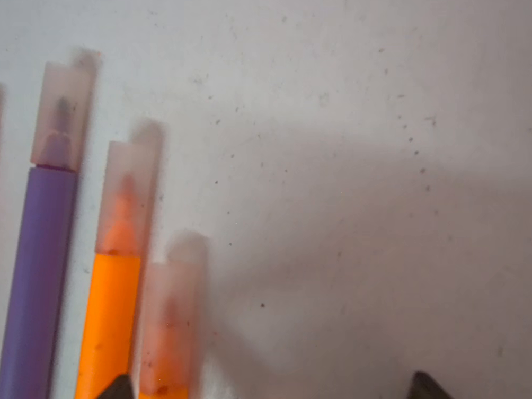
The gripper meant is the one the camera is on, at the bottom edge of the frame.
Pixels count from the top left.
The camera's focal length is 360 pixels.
Estimate the camera's range to the purple pen at (36, 290). -> Along the camera's viewing axis, the purple pen at (36, 290) is 127 mm out.
Along the approach direction, how far must the gripper still advance to reach the pale translucent pen cap at (58, 146)? -> The gripper's remaining advance to be level with the pale translucent pen cap at (58, 146) is 63 mm.
How far left or right of the fingertips is the purple pen at (36, 290)? -> Compared with the fingertips, the purple pen at (36, 290) sits off to the side by 80 mm left.
Quick one: lateral offset from the jaws to the pale translucent pen cap at (58, 146)? -> The lateral move that lines the hand up with the pale translucent pen cap at (58, 146) is 74 mm left.
